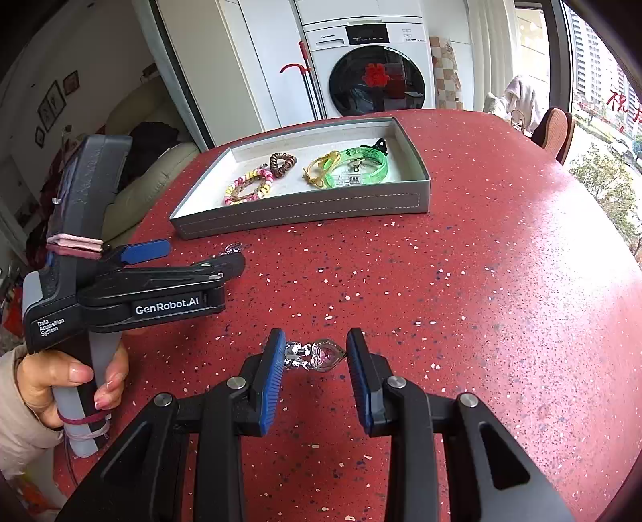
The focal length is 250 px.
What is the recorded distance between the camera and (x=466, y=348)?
131mm

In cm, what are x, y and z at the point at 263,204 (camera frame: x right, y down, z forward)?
(-4.9, -6.7, 22.7)

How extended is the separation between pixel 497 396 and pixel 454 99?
1473 mm

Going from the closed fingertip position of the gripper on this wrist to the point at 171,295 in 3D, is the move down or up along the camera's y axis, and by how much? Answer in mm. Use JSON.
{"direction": "up", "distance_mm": 25}

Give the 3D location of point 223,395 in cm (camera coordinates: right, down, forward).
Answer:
(-2.9, 3.8, 6.8)

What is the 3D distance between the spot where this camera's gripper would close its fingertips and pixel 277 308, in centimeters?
6.4

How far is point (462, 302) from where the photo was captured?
0.495 feet

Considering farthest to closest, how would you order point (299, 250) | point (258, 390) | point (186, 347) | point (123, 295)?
point (299, 250) > point (186, 347) > point (123, 295) > point (258, 390)

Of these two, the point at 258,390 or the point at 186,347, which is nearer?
the point at 258,390

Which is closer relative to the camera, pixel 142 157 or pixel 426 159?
pixel 426 159

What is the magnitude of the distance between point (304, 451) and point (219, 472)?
0.10m

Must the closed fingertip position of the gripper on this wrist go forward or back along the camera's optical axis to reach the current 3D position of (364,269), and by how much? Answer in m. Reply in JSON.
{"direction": "forward", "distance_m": 0.061}

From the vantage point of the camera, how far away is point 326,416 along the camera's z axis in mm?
129

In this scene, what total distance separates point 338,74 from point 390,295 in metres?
1.24

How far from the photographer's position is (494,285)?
150 mm

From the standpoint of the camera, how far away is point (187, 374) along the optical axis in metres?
0.17

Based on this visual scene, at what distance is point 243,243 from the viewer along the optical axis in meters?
0.25

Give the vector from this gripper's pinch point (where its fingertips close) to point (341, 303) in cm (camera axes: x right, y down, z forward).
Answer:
(1.8, -1.5, 4.6)

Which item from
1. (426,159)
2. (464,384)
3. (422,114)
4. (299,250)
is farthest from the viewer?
(422,114)

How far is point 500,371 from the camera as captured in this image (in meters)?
0.11

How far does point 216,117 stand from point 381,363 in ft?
3.86

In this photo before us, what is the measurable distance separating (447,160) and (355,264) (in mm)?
219

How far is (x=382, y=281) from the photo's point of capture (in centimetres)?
17.9

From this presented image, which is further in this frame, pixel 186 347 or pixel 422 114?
pixel 422 114

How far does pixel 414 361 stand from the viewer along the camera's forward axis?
0.14 metres

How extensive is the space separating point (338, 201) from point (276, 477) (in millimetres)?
219

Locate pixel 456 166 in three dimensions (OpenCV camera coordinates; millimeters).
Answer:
(182, -137, 256)
